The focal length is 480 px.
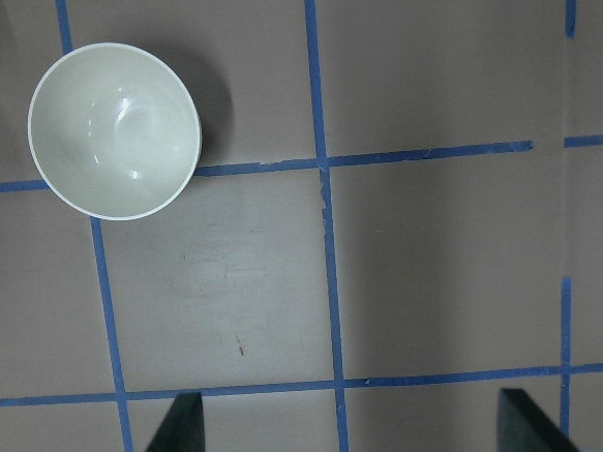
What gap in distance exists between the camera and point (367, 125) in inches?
18.65

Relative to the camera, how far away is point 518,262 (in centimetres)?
49.7

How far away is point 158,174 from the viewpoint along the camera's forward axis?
0.50m

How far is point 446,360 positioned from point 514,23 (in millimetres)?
349

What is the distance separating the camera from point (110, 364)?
0.55 metres

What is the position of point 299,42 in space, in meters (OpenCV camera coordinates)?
(-0.002, -0.174, 0.459)

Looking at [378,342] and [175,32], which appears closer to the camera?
[175,32]

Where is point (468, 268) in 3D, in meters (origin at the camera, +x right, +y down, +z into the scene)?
(0.175, 0.044, 0.502)

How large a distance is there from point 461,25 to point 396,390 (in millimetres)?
387

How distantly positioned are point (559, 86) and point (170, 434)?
46.8 centimetres

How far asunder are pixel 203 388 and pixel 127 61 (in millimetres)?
354

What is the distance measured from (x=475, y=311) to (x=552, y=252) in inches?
3.94

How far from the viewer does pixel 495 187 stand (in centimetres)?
48.0

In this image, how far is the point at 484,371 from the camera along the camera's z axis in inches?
20.86

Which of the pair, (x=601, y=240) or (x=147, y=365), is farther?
(x=147, y=365)

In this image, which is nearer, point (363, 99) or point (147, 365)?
point (363, 99)

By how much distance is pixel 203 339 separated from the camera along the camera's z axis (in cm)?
53.9

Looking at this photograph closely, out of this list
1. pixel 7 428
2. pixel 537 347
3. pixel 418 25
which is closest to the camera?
pixel 418 25

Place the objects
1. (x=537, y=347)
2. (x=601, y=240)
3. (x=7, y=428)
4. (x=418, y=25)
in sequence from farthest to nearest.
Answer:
(x=7, y=428), (x=537, y=347), (x=601, y=240), (x=418, y=25)

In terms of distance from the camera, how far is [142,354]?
547 millimetres

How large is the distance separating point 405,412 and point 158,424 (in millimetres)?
287

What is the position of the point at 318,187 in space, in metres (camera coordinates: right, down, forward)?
(0.017, -0.039, 0.491)

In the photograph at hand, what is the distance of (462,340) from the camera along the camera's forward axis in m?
0.52
